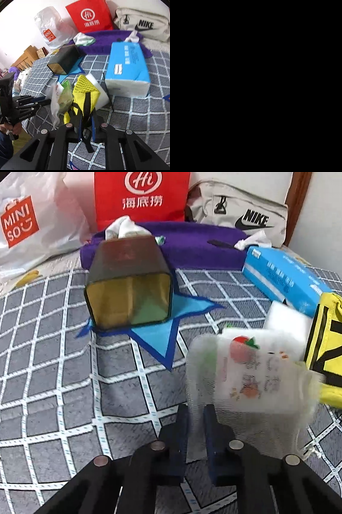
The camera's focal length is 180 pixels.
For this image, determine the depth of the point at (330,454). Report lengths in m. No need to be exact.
approximately 0.10m
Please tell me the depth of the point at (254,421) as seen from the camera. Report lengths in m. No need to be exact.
approximately 0.10m
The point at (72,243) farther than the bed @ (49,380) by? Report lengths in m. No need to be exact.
approximately 0.19m
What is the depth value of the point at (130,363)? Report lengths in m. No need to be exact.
approximately 0.16m
